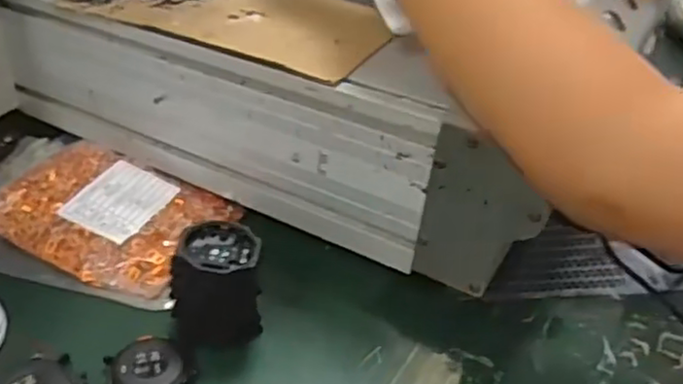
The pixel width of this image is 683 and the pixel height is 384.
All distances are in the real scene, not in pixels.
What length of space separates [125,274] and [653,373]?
0.35m

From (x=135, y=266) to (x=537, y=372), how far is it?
0.922 ft

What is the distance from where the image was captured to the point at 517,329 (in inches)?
18.67

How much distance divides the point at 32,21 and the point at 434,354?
1.334 feet

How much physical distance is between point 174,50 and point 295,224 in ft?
0.51

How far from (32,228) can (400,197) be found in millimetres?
273

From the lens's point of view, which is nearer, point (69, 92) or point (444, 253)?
point (444, 253)

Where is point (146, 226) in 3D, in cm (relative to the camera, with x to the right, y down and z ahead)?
(-14.7, 2.6, 48.8)

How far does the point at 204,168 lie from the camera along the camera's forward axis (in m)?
0.52

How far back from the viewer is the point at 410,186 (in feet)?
1.41

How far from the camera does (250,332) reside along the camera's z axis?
1.437ft

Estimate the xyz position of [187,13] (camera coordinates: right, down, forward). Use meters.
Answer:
(-0.113, -0.130, 0.486)

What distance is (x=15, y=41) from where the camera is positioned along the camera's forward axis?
1.834 ft

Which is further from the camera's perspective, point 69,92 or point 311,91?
point 69,92

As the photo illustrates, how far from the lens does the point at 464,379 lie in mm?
429

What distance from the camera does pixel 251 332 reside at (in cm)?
43.9

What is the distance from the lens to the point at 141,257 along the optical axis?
473 mm

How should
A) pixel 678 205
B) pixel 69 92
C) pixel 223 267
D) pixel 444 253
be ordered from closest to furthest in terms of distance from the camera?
pixel 678 205 → pixel 223 267 → pixel 444 253 → pixel 69 92

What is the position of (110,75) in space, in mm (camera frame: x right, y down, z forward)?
(-184, -93, 519)

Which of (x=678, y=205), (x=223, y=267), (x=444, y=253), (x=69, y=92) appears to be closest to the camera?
(x=678, y=205)

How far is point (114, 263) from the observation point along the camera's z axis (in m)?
0.47

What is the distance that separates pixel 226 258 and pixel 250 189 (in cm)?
10.8

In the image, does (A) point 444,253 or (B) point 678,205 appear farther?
(A) point 444,253
